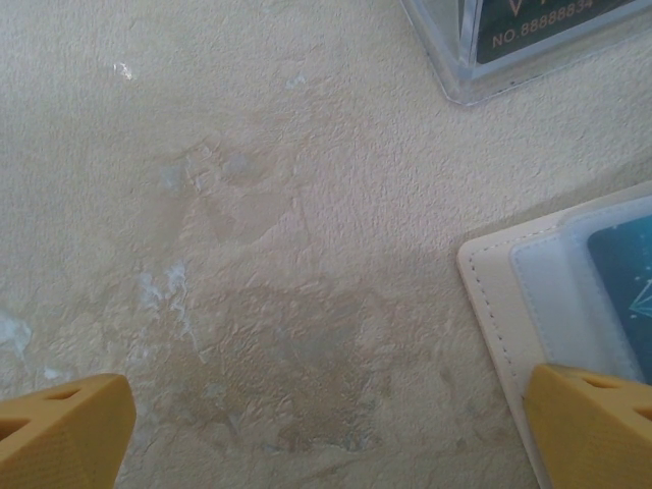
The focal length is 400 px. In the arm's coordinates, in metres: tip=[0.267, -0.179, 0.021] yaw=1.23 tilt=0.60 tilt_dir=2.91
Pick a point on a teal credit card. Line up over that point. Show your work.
Teal credit card: pixel (623, 290)
Where the gripper would land: (327, 380)
Offset right in the image ≈ 0.072 m
Offset up in the image ≈ 0.024 m
Image right, in the arm's axes = (cos(yaw), sin(yaw)) = (cos(1.23), sin(1.23)) = (0.334, 0.942)
Image up, in the arm's axes = (-sin(yaw), cos(yaw)) = (-0.942, 0.334)
Move = offset right × image right + offset up × image up = 0.072 × (0.334, 0.942) + 0.024 × (-0.942, 0.334) = (0.001, 0.076) m
Goal = tip + move = (0.267, -0.179) + (0.001, 0.076) = (0.268, -0.103) m
Length of the move = √(0.001² + 0.076²) = 0.076 m
Lined up already (within 0.02 m)? 0.076 ≥ 0.02, so no
